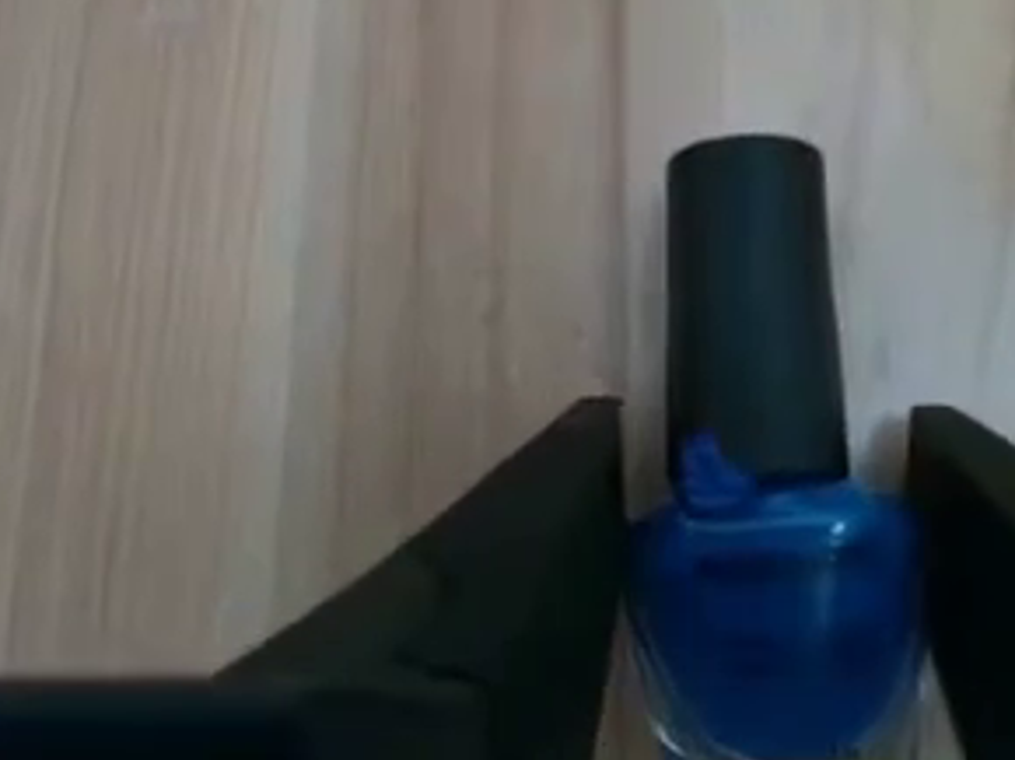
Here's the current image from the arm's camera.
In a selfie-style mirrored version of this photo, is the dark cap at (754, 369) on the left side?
Yes.
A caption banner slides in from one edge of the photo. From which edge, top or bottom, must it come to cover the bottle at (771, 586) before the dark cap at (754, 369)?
Bottom.
